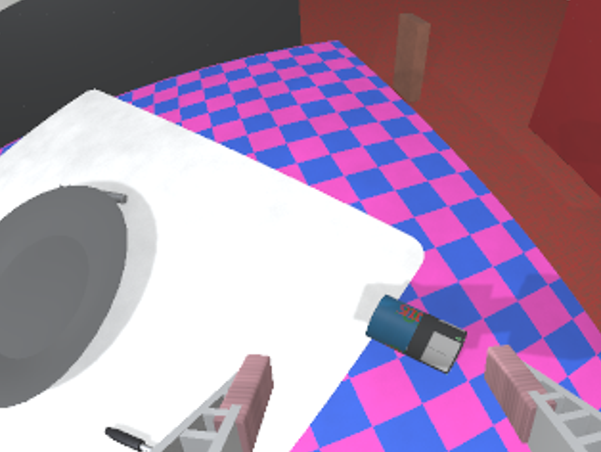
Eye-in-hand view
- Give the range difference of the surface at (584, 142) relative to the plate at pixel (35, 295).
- ~849 mm
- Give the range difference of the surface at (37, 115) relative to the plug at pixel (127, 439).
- ~430 mm
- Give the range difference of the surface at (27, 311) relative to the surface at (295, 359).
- ~31 mm
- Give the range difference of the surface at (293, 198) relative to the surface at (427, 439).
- ~120 mm
